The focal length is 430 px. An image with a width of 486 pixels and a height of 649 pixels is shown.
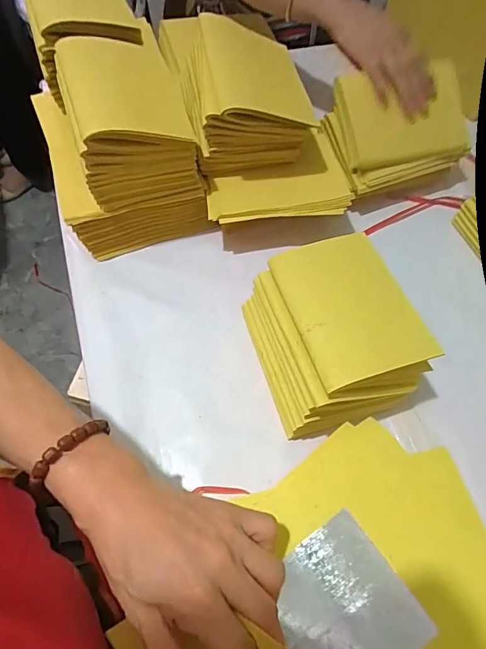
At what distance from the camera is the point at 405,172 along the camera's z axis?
0.572m

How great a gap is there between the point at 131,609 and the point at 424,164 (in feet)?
1.914

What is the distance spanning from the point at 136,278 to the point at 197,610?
15.56 inches

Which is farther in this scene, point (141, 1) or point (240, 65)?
point (141, 1)

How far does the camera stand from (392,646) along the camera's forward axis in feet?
0.895

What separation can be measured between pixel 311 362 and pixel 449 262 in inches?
14.30

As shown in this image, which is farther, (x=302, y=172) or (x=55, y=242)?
(x=55, y=242)

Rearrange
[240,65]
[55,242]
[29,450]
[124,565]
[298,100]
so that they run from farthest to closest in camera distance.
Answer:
[55,242]
[298,100]
[240,65]
[29,450]
[124,565]

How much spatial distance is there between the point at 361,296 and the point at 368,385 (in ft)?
0.259

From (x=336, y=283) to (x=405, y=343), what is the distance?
82 millimetres

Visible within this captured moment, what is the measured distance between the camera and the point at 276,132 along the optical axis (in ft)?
1.572

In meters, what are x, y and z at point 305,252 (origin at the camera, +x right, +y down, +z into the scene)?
(0.063, -0.073, 0.437)

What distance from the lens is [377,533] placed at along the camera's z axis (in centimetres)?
30.8

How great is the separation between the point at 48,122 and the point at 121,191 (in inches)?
9.85

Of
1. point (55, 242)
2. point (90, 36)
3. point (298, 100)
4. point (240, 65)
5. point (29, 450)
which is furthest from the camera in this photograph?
point (55, 242)

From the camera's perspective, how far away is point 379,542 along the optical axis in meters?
0.305

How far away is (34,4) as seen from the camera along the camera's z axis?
0.612 m

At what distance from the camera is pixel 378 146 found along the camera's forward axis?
0.551m

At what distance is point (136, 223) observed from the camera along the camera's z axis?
525 mm

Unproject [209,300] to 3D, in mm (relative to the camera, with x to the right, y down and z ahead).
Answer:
(-41, -29, 536)

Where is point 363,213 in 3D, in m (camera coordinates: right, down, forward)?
(0.170, -0.156, 0.610)

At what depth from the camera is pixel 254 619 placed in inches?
8.97

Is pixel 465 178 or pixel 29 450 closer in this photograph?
pixel 29 450
